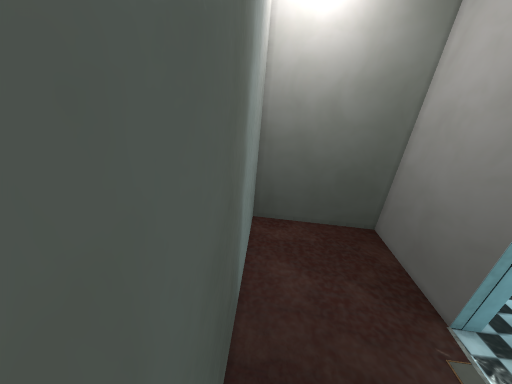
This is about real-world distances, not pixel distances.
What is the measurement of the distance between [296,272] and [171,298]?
1.600m

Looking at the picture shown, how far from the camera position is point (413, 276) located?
172.1 centimetres

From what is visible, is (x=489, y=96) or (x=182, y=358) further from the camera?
(x=489, y=96)

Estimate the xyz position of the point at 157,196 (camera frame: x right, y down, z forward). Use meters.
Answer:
(-0.086, 0.004, 0.183)

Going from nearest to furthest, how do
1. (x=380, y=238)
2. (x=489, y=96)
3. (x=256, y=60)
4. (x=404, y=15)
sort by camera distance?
1. (x=256, y=60)
2. (x=489, y=96)
3. (x=404, y=15)
4. (x=380, y=238)

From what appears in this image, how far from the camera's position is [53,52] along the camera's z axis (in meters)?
0.085

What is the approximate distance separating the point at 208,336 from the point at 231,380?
78.1cm

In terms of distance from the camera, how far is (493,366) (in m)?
1.174

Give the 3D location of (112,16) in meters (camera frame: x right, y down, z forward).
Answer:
(-0.078, -0.095, 0.113)

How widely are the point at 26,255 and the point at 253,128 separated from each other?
1145mm

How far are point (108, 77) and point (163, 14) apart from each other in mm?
88

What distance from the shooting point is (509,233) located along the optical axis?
43.08 inches

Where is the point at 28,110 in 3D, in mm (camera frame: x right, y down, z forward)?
(-86, -31, 79)

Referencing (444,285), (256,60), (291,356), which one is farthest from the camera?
(444,285)

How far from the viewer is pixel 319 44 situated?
1.710 metres

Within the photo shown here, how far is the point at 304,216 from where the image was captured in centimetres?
237.7

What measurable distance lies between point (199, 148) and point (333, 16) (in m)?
1.999

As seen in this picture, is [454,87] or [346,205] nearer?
[454,87]

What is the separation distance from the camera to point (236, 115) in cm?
55.0

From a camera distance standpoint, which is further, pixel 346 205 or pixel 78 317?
pixel 346 205

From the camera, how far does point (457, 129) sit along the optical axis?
1.463 m

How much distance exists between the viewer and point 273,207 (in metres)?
2.360

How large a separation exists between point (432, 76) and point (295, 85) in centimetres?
112.6
